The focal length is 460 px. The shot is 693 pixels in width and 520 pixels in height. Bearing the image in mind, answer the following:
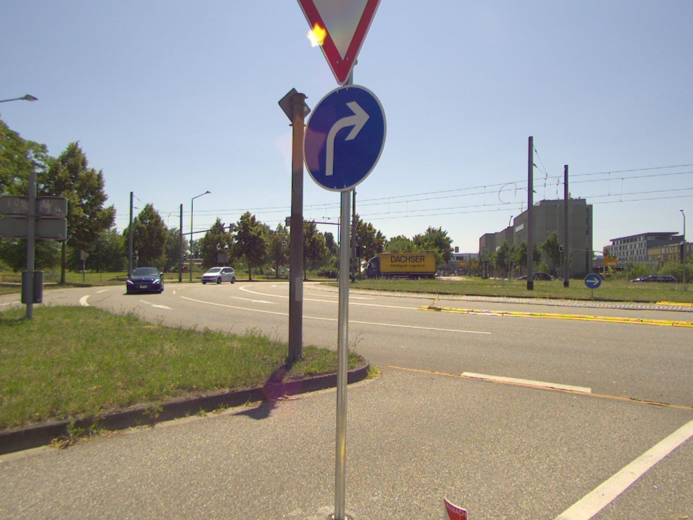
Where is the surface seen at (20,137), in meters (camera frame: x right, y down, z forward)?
(-26.36, -9.56, 35.52)

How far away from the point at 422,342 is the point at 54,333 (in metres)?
6.89

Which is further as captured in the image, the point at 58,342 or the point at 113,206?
the point at 113,206

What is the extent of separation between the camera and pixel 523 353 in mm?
7936

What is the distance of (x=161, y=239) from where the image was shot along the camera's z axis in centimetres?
6024

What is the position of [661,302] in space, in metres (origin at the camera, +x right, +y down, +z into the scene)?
(10.87, 1.42, 17.03)

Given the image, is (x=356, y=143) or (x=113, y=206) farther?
(x=113, y=206)

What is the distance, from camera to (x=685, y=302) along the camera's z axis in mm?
17114

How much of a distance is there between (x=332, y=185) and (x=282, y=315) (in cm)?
1103

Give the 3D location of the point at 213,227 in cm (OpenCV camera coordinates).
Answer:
(-2061, -482, 7030)

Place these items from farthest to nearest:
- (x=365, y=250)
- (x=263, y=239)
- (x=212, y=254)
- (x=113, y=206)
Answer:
1. (x=365, y=250)
2. (x=212, y=254)
3. (x=263, y=239)
4. (x=113, y=206)

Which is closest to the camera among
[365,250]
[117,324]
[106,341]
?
[106,341]

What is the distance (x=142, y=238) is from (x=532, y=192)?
167ft

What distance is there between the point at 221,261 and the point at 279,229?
43.0 ft

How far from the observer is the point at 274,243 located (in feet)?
251

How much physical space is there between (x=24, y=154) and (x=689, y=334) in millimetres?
41435

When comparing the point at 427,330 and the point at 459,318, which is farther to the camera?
the point at 459,318

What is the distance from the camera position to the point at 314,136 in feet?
8.91

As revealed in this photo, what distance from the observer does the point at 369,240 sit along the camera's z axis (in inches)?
2947

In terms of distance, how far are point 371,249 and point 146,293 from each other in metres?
56.1

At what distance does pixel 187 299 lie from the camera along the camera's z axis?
18.3 meters

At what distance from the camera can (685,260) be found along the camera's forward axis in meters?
68.8

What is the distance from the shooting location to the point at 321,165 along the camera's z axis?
2.85m
